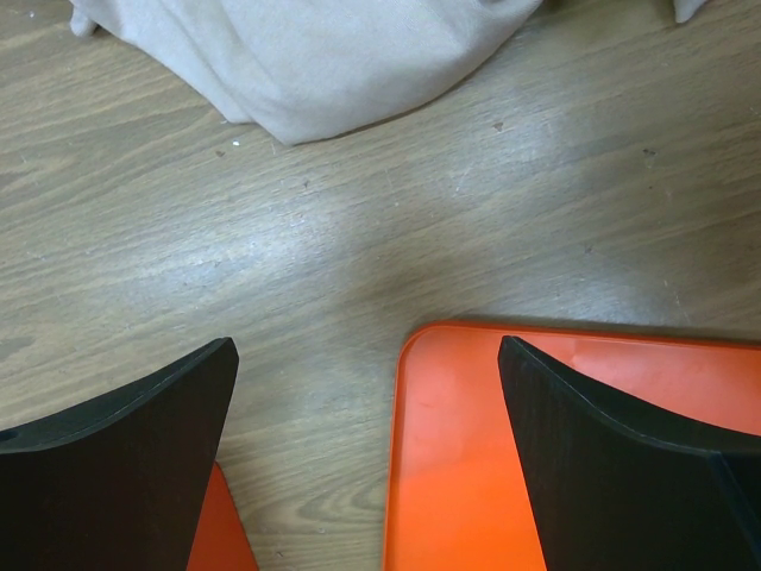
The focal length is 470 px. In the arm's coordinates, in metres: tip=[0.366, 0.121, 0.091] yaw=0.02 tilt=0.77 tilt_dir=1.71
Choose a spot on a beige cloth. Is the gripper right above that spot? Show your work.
Beige cloth: pixel (313, 70)
Going straight down, the gripper lands at: (388, 311)
Gap right in the picture ≈ -0.025 m
Gap up in the picture ≈ 0.101 m
Picture right, in the arm's axes = (cos(yaw), sin(yaw)) = (cos(0.02), sin(0.02)) = (1.000, 0.020)
Picture up, in the arm's axes = (-sin(yaw), cos(yaw)) = (-0.020, 1.000)
Move = gap right × picture right + gap up × picture up = -0.025 × (1.000, 0.020) + 0.101 × (-0.020, 1.000) = (-0.027, 0.101) m
New position = tip + move = (0.366, 0.121) + (-0.027, 0.101) = (0.339, 0.222) m
Length of the move = √((-0.027)² + 0.101²) = 0.105 m
Lined up (within 0.02 m)? 0.105 ≥ 0.02, so no
